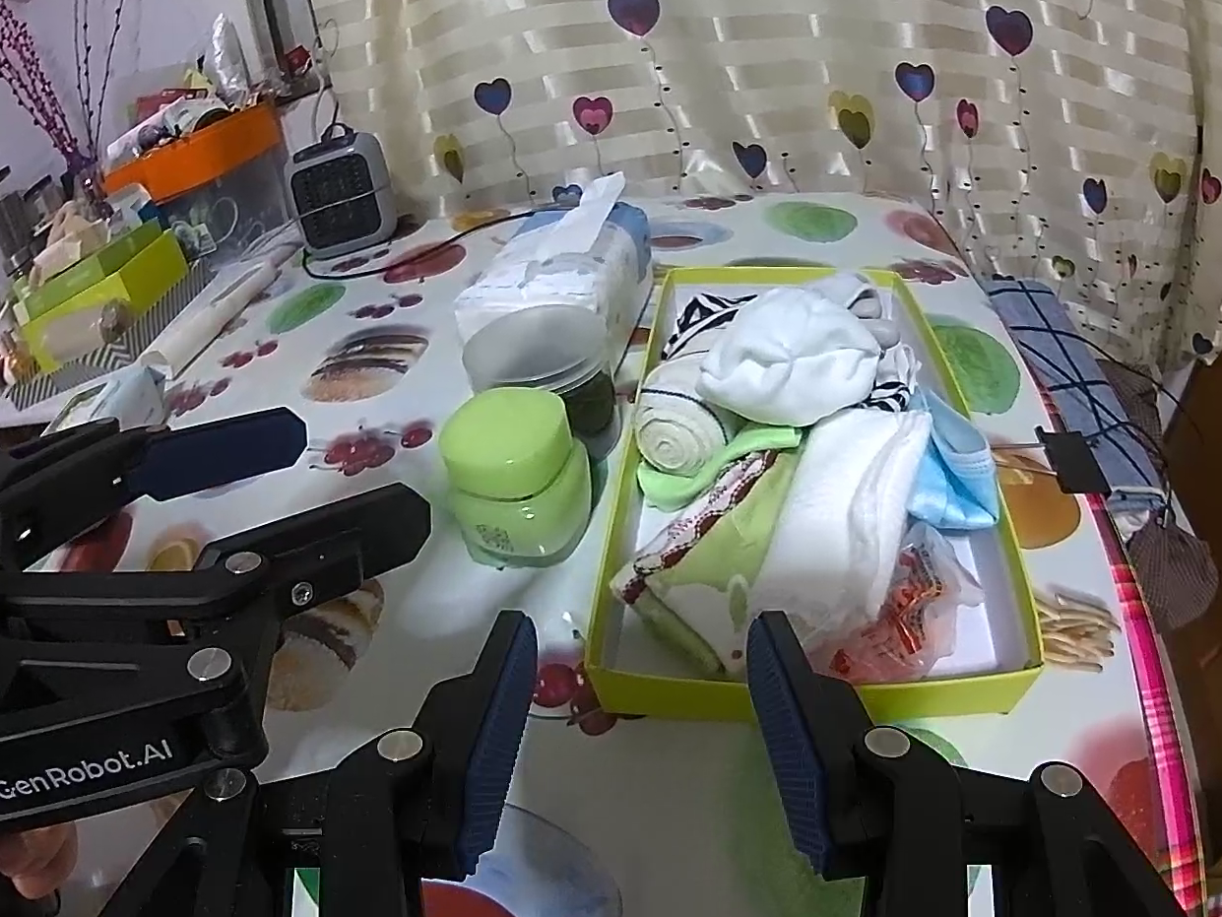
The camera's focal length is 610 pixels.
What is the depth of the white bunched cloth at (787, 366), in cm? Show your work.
Physical size ≈ 4.9 cm
Edge pixels: (744, 306), (824, 417)
Size in pixels = √((824 − 744)² + (417 − 306)²) = 137 px
Depth = focal length × physical size ÷ size in pixels = 610 × 4.9 ÷ 137 = 21.8 cm
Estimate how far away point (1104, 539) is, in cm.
22.1
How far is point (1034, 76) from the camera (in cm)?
49.7
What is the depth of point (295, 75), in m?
0.67
